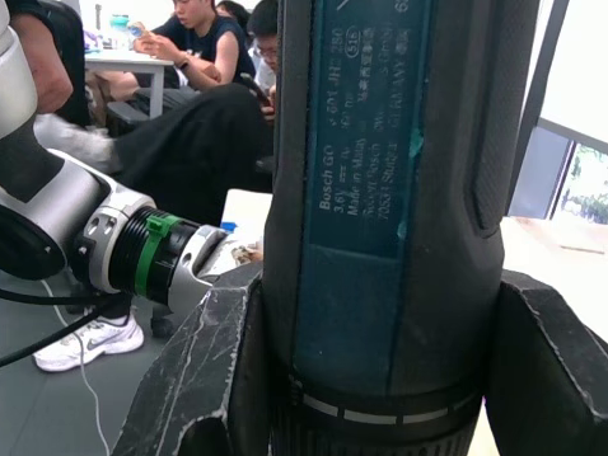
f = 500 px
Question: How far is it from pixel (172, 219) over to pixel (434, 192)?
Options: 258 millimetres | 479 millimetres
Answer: 258 millimetres

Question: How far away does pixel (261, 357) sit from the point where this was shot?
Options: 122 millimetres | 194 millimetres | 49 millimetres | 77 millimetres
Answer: 77 millimetres

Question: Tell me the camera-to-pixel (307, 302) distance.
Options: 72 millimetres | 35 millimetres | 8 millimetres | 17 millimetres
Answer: 72 millimetres

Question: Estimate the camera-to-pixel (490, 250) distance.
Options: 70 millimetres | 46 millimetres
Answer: 70 millimetres

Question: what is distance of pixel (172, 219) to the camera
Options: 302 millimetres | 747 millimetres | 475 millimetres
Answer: 302 millimetres

